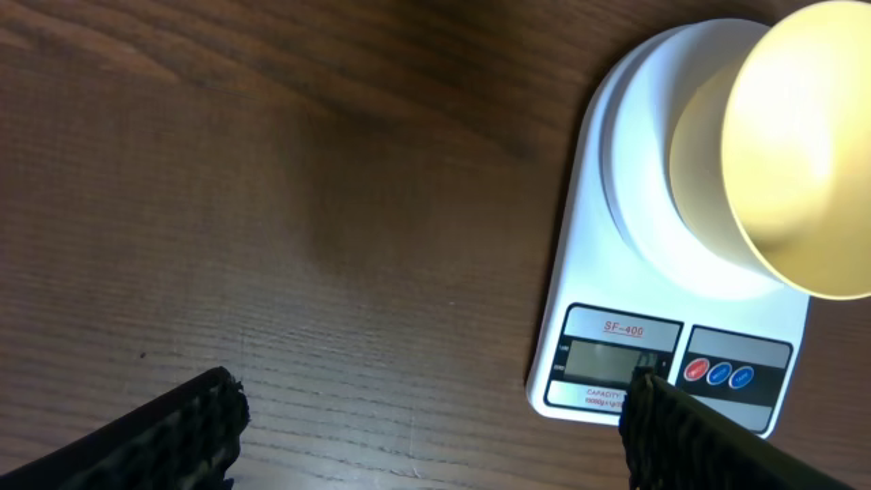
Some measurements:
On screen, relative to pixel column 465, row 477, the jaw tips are higher.
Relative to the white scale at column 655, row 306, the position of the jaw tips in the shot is lower.
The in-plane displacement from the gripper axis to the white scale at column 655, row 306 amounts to 11 cm to the right and 6 cm down.
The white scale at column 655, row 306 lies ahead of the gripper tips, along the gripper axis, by 12 cm.
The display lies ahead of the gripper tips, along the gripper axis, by 11 cm.
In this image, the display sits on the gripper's right.
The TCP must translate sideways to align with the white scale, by 11 cm to the right.
